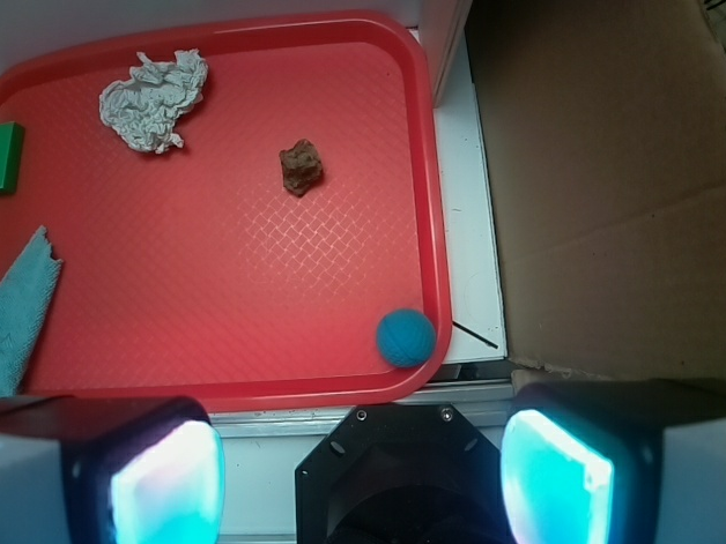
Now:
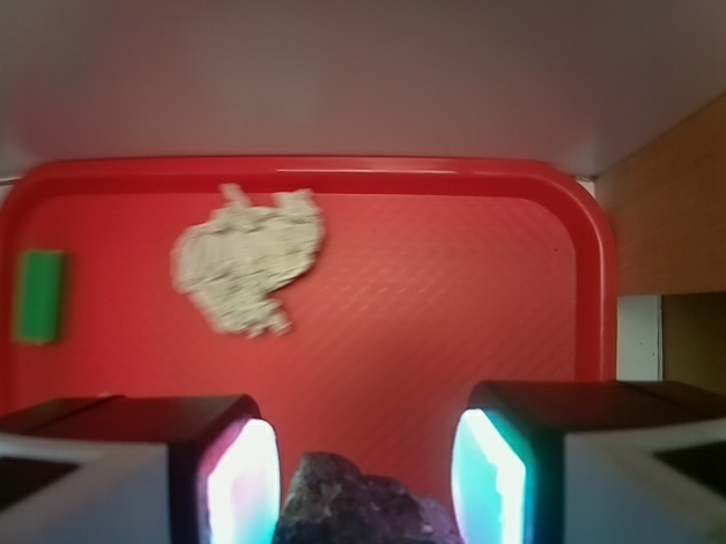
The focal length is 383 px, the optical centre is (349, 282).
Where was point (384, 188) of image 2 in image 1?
[255, 45]
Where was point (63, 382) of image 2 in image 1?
[16, 222]
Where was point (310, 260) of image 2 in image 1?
[198, 95]
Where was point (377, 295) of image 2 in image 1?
[254, 120]
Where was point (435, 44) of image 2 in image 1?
out of view
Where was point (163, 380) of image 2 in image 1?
[93, 205]
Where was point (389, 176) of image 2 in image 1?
[256, 33]
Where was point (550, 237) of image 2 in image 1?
[383, 66]
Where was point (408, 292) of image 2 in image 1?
[277, 115]
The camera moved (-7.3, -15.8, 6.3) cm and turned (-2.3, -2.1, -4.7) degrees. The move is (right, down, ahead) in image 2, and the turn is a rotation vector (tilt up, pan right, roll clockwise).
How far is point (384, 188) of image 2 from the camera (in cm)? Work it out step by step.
Match in image 1: (255, 45)
Lens distortion: too large to triangulate
Depth by eye ≈ 24.3 cm
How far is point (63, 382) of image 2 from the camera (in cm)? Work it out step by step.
Match in image 1: (16, 222)
Lens distortion: too large to triangulate
Depth by eye ≈ 25.3 cm
